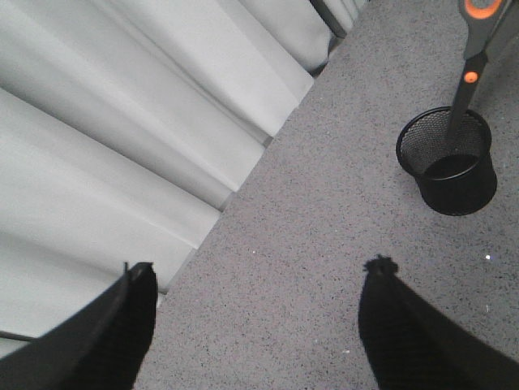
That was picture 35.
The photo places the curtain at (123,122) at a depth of 52 cm.
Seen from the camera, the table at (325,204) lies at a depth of 56 cm.
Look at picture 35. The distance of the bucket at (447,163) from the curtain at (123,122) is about 41 cm.
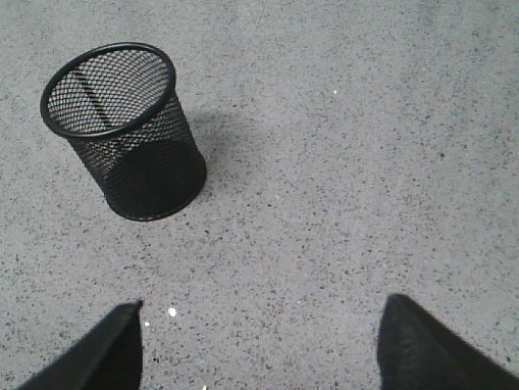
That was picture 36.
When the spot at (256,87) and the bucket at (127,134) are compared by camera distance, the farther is the spot at (256,87).
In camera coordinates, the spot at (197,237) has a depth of 36 cm.
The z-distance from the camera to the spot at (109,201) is 38 cm.
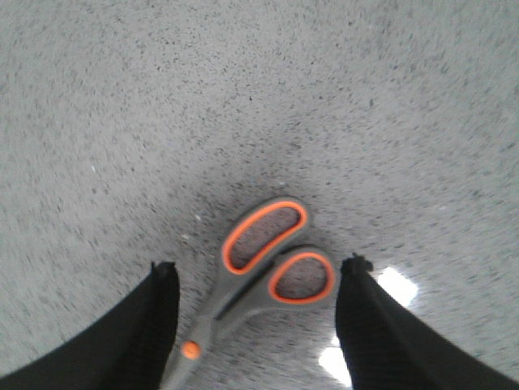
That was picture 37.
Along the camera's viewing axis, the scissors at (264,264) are 27 cm out.
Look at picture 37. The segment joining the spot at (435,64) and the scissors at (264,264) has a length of 20 cm.
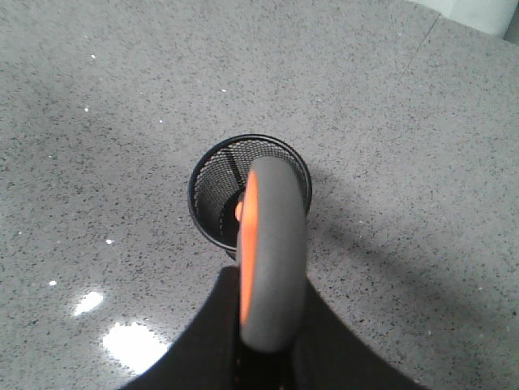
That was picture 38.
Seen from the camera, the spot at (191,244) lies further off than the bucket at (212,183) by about 5 cm.
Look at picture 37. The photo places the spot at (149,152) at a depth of 31 cm.
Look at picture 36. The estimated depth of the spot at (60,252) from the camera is 37 cm.
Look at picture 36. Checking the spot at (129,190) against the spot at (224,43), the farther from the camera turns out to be the spot at (224,43).
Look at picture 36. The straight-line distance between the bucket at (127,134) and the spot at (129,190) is 6 cm.
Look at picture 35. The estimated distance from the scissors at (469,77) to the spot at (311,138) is 31 cm.
